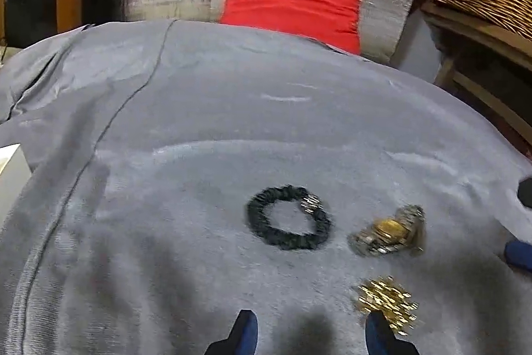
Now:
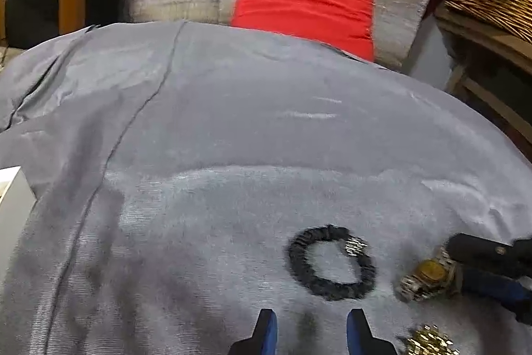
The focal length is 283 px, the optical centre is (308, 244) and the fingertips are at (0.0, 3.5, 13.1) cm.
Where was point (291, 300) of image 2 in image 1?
[247, 249]
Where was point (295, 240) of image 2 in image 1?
[255, 197]
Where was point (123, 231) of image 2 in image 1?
[106, 198]
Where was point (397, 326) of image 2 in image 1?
[351, 276]
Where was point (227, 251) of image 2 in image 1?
[193, 208]
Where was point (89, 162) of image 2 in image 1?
[81, 142]
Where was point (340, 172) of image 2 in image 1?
[306, 144]
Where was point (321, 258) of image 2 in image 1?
[279, 214]
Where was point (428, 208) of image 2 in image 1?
[392, 176]
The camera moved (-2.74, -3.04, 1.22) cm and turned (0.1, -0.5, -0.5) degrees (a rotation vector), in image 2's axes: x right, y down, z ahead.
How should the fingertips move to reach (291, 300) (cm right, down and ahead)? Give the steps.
Same point in image 1: (247, 249)
Lens distortion: small
Corrected for the turn = (247, 249) rotated by (-0.1, 0.5, 0.5) degrees = (250, 249)
Disparity in y = 249 − 300 = -51 px
Pixels from centre = 249 − 244 = 5 px
Depth = (focal length × move down − pixels from centre × move ahead) ÷ disparity = (283 × (-3.04) − 5 × 1.22) ÷ (-51) = (-860.32 − 6.1) ÷ (-51) = -866.42 ÷ (-51) = 17.0 cm
Right of the camera = (x − centre x) × depth ÷ focal length = (291 − 308) × 17.0 ÷ 283 = -1.0 cm
Down from the camera = (y − centre y) × depth ÷ focal length = (300 − 244) × 17.0 ÷ 283 = 3.4 cm
From the fingertips = (right, down, depth) − fingertips = (-1.0, 3.4, 17.0) − (0.0, 3.5, 13.1) = (-1.0, -0.1, 3.9) cm
If I closed now, would that point be between the fingertips? no
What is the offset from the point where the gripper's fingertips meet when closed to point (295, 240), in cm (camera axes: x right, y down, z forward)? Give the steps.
Same point in image 1: (255, 197)
Lens distortion: small
Corrected for the turn = (255, 197) rotated by (-0.1, 0.5, 0.5) degrees = (258, 197)
Disparity in y = 197 − 240 = -43 px
Pixels from centre = 197 − 244 = -47 px
Depth = (focal length × move down − pixels from centre × move ahead) ÷ disparity = (283 × (-3.04) − (-47) × 1.22) ÷ (-43) = (-860.32 − (-57.34)) ÷ (-43) = -802.98 ÷ (-43) = 18.7 cm
Right of the camera = (x − centre x) × depth ÷ focal length = (295 − 308) × 18.7 ÷ 283 = -0.9 cm
Down from the camera = (y − centre y) × depth ÷ focal length = (240 − 244) × 18.7 ÷ 283 = -0.3 cm
From the fingertips = (right, down, depth) − fingertips = (-0.9, -0.3, 18.7) − (0.0, 3.5, 13.1) = (-0.9, -3.8, 5.6) cm
If I closed now, would that point be between the fingertips? no
